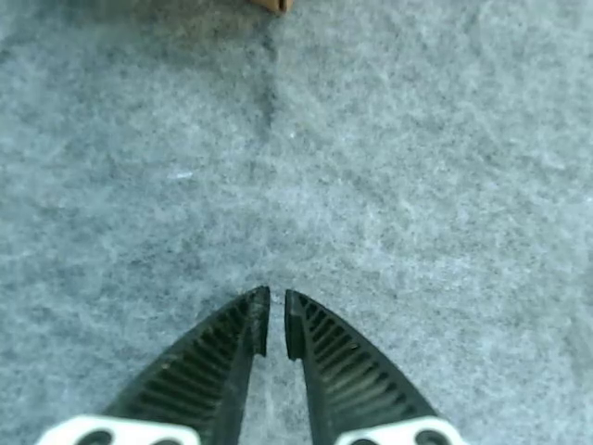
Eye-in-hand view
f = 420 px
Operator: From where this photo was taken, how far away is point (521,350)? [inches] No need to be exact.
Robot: 5 inches
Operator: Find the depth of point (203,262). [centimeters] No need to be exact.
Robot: 13 centimeters
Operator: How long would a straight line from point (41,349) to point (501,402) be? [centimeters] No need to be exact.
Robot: 14 centimeters
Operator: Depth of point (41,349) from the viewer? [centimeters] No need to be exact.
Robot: 12 centimeters
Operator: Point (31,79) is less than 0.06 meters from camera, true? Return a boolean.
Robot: false
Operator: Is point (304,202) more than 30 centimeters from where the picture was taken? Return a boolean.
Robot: false
